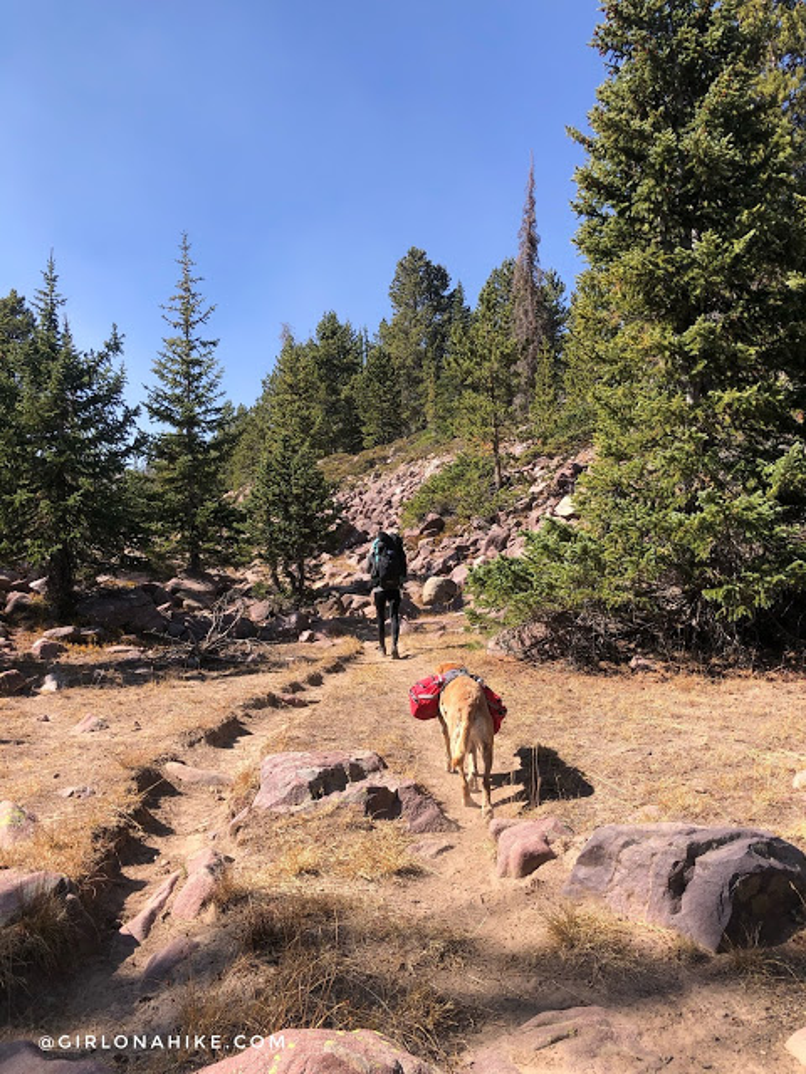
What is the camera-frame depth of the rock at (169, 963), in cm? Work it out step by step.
Edges: (143, 985), (192, 938)
True span across the line of sight ≈ 37.0 cm
Span in pixels = √((192 − 143)² + (985 − 938)²) = 68 px
Focal length ≈ 600 px
Depth = focal length × true span / span in pixels = 600 × 37.0 / 68 = 326.5 cm
